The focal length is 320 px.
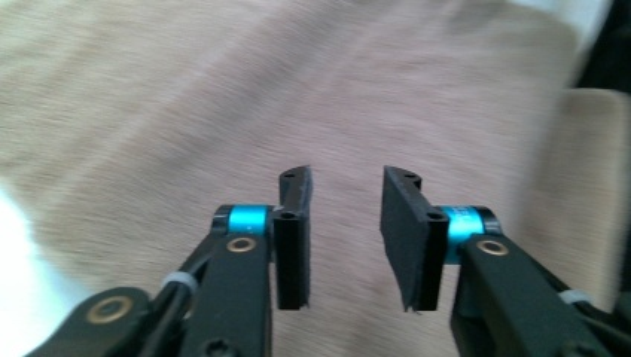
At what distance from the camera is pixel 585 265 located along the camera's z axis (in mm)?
165

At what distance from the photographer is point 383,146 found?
18.5cm

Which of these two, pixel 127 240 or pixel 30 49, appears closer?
pixel 127 240

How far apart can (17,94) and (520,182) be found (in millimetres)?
304

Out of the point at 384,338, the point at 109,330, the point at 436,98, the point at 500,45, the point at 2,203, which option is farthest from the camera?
the point at 500,45

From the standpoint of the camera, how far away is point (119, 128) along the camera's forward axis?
0.185 meters

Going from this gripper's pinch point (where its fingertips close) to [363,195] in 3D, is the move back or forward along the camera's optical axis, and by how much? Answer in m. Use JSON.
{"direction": "forward", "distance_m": 0.053}

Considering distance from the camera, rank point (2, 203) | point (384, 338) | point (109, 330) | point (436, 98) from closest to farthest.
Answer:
point (109, 330)
point (384, 338)
point (2, 203)
point (436, 98)

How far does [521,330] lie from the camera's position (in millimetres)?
50

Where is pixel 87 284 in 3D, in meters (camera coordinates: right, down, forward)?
(-0.098, 0.046, 0.138)

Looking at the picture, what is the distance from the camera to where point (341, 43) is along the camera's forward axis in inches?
9.29

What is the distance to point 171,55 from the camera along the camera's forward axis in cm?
22.2

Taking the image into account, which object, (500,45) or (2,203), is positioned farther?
(500,45)

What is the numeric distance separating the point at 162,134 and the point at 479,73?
212mm

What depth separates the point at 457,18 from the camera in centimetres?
26.1

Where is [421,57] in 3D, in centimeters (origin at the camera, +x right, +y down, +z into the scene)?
(7.6, -8.7, 23.1)

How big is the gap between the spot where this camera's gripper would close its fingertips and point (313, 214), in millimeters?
48

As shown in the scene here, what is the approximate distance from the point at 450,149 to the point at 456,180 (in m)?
0.021

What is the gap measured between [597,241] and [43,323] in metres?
0.265

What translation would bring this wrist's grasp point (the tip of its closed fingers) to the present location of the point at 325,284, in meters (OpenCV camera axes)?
(-0.005, 0.039, 0.028)

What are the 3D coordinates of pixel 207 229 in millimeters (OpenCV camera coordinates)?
(-51, 24, 153)

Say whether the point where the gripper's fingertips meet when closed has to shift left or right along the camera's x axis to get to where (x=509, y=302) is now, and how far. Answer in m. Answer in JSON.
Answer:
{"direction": "right", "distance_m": 0.024}

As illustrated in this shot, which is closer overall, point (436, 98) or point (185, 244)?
point (185, 244)

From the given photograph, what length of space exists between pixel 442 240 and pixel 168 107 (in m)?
0.179

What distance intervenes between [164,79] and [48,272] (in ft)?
0.419

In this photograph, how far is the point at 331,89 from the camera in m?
0.209

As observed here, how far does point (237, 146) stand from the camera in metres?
0.181
